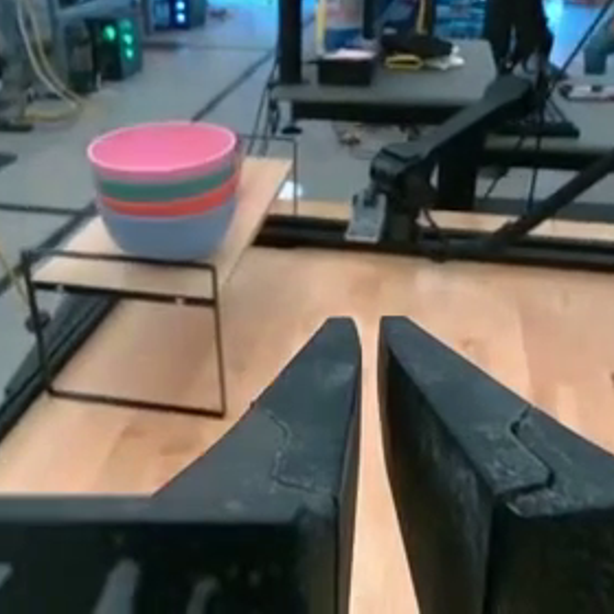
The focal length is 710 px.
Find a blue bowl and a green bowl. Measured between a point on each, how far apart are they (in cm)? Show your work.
Blue bowl: at (150, 237), depth ≈ 70.0 cm
Green bowl: at (126, 189), depth ≈ 68.0 cm
Offset across the image ≈ 5.0 cm
Depth offset = 70.0 - 68.0 = 2.0 cm
Total distance = √(offset across the image² + depth offset²) = √(5.0² + 2.0²) = 5.4 cm
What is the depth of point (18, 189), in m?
3.217
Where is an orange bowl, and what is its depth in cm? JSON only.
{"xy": [200, 205], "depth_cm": 69.7}
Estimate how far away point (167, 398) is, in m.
0.769
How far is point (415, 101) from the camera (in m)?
1.396
